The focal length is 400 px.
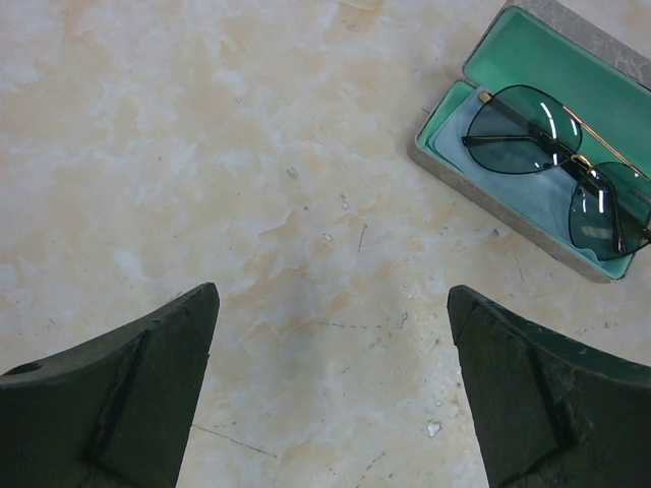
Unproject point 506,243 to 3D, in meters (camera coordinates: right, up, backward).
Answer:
(0.116, 0.001, -0.262)

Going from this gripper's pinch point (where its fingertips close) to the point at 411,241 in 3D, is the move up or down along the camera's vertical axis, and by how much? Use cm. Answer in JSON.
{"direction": "up", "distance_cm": 2.1}

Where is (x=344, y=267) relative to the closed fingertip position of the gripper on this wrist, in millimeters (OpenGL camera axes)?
(7, 5, -96)

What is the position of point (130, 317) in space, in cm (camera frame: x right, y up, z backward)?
(-11.3, -4.1, -22.4)

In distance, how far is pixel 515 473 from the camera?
9.5cm

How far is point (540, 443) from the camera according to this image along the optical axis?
84mm

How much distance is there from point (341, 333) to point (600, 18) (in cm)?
32.5

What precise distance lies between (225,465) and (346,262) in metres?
0.13

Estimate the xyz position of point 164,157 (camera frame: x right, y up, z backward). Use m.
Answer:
(-0.104, 0.055, -0.247)

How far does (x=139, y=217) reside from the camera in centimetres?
23.7

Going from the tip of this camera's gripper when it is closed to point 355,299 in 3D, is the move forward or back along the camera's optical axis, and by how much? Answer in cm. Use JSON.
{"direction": "forward", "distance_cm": 9.3}

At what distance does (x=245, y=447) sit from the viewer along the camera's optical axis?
21.7 centimetres

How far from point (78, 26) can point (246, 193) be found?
160mm

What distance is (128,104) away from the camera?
0.25 meters

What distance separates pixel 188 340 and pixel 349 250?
0.462 ft

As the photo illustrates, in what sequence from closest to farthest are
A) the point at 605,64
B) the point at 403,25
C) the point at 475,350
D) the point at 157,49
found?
the point at 475,350
the point at 605,64
the point at 157,49
the point at 403,25

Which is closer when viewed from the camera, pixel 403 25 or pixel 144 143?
pixel 144 143

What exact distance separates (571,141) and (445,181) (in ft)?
0.27

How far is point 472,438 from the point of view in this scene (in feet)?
0.76

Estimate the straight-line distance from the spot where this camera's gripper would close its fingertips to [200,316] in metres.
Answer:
0.05

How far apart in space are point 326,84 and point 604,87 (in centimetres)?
16.5

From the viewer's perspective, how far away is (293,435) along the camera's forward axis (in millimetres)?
221

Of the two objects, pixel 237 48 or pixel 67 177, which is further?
pixel 237 48

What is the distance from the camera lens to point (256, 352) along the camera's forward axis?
0.23 m

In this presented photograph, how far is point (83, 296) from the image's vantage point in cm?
22.3

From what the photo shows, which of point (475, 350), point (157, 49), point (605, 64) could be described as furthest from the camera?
point (157, 49)

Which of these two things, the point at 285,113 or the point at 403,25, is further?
the point at 403,25
